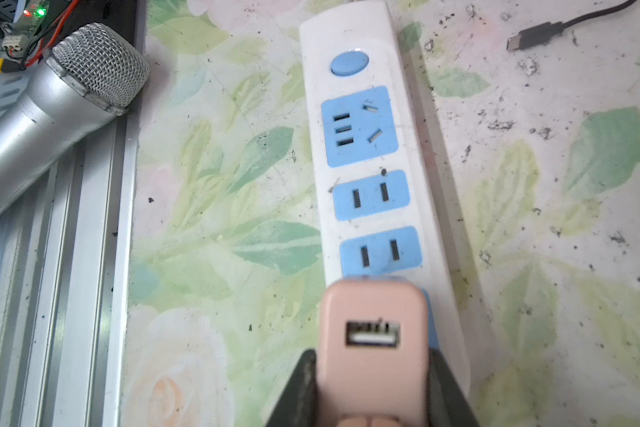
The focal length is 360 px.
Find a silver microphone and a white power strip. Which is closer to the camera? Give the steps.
Silver microphone: pixel (89, 78), depth ≈ 20.4 cm
White power strip: pixel (376, 205), depth ≈ 15.6 cm
Comparison: 15.6 < 20.4
Answer: white power strip
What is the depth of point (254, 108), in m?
0.220
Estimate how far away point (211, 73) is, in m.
0.235
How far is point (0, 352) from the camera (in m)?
0.200
